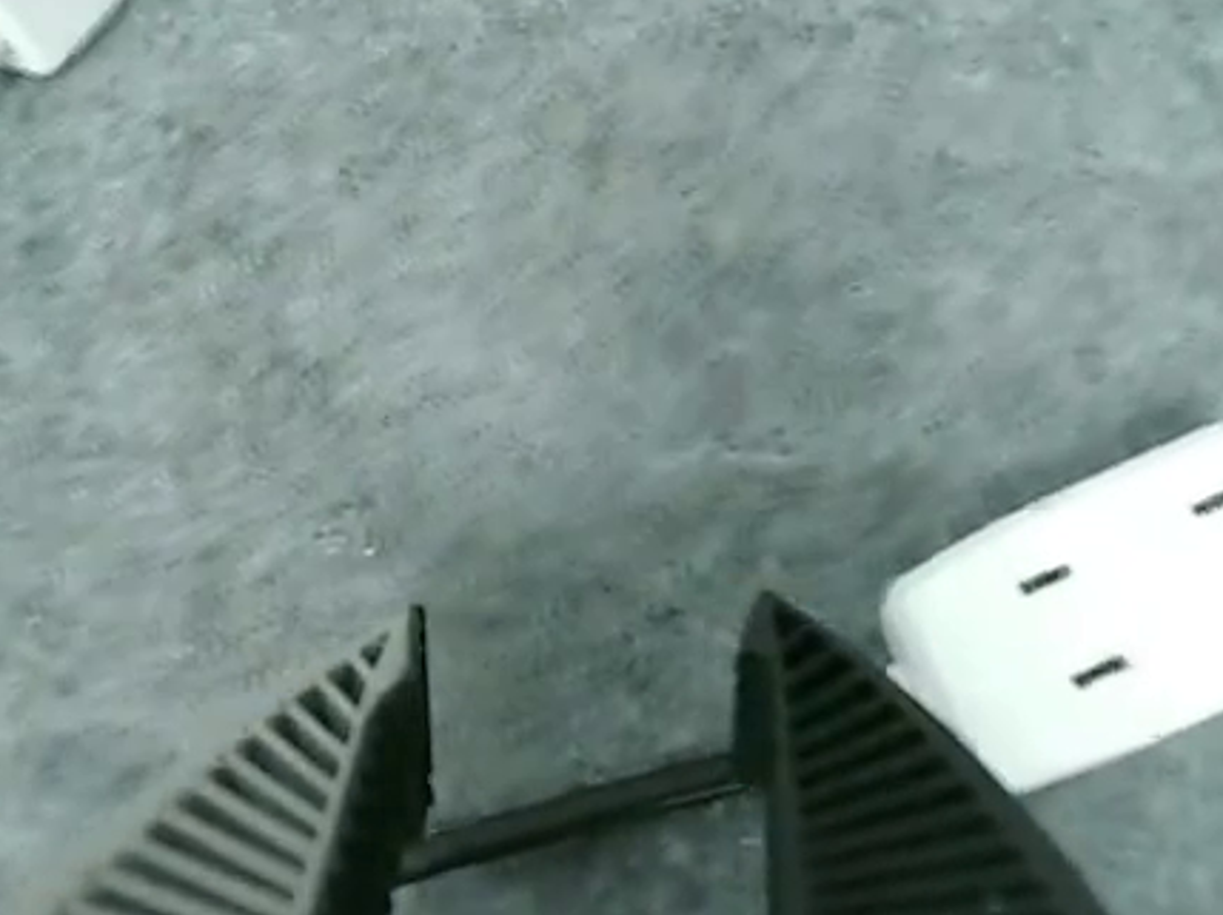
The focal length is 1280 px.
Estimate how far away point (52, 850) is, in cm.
17.4
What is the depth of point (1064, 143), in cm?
20.3
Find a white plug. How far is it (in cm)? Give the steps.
Pixel: (1167, 591)
Opposite edges: (1069, 487), (1177, 730)
Span in pixels = sqrt((1177 - 1069)**2 + (730 - 487)**2) = 266 px
True span ~ 3.0 cm
Distance from the camera = focal length * true span / span in pixels = 1280 * 3.0 / 266 = 14.4 cm
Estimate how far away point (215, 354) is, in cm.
20.2
